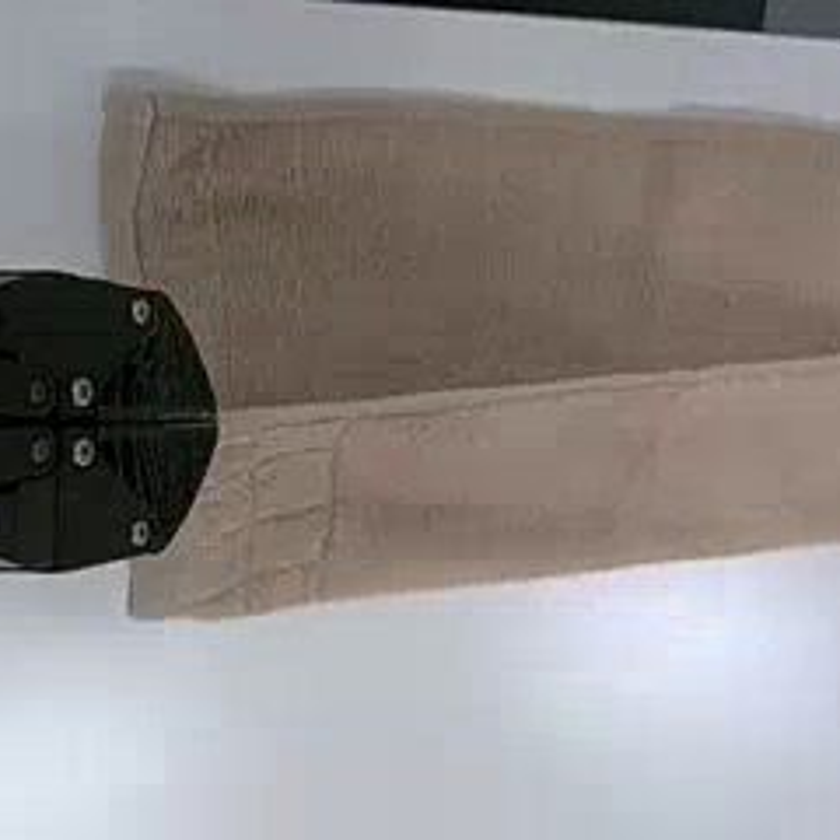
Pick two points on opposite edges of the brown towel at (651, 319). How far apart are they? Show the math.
Real size ≈ 21.4 cm
Opposite edges: (651, 117), (651, 558)
Apparent size = 558 − 117 = 441 px
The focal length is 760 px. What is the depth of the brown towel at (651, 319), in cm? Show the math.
Depth = focal length × real size ÷ apparent size = 760 × 21.4 ÷ 441 = 36.9 cm
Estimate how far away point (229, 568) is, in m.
0.320
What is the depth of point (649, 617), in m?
0.408
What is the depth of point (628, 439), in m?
0.368
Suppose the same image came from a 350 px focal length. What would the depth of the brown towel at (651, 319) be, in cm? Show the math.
Depth = focal length × real size ÷ apparent size = 350 × 21.4 ÷ 441 = 17.0 cm
